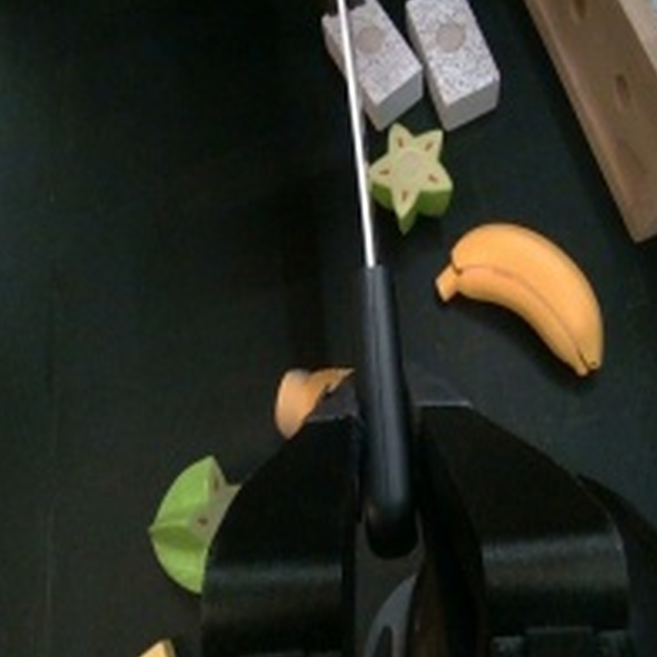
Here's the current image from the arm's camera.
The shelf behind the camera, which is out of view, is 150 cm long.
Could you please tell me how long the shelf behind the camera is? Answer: 150 cm
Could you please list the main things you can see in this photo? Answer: There is a banana, green star-shaped fruit pieces, two pale blocks, part of a brown object with holes, and a black gripper holding a thin tool with a black handle.
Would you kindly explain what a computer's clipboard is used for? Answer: It temporarily holds copied or cut content so that it can be pasted elsewhere.
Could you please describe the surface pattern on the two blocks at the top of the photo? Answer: Speckled grey and white
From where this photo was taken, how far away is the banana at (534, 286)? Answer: Around 0.250 m.
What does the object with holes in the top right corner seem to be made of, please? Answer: It looks like wood
